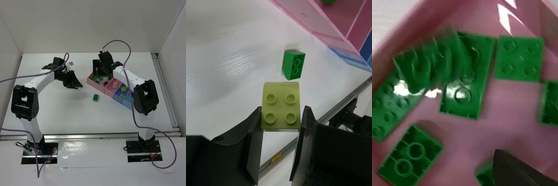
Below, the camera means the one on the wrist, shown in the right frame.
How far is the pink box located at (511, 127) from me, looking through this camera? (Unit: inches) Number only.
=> 9.7
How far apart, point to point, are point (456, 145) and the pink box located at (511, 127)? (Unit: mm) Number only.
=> 46
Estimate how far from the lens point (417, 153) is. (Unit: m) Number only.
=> 0.232
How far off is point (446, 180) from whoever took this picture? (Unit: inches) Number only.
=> 9.9
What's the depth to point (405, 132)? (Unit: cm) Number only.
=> 22.8
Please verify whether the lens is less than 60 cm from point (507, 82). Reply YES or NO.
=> YES.
